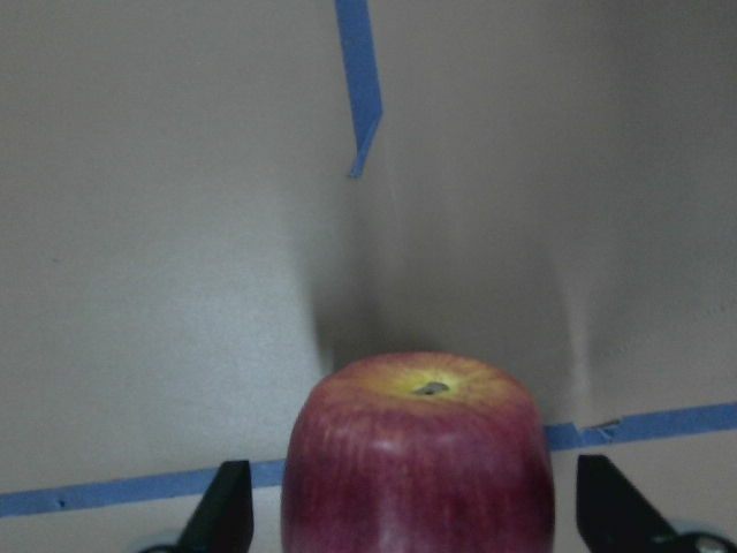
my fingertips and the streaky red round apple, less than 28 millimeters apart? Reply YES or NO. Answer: NO
